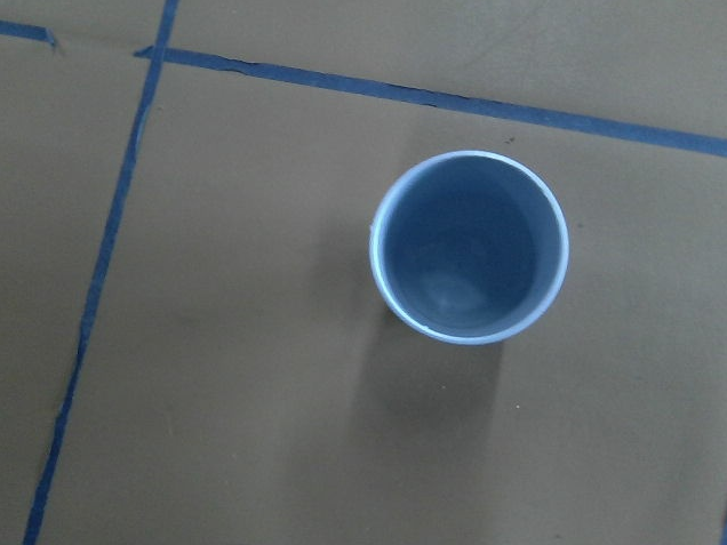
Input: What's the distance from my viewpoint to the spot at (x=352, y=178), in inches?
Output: 13.0 in
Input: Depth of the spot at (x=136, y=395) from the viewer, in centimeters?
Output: 33.8 cm
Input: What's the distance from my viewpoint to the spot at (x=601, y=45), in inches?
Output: 12.3 in
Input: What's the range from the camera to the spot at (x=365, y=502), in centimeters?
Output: 31.1 cm
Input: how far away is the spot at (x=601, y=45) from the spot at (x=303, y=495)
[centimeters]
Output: 32.3 cm
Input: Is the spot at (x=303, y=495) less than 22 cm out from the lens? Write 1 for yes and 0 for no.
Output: 0
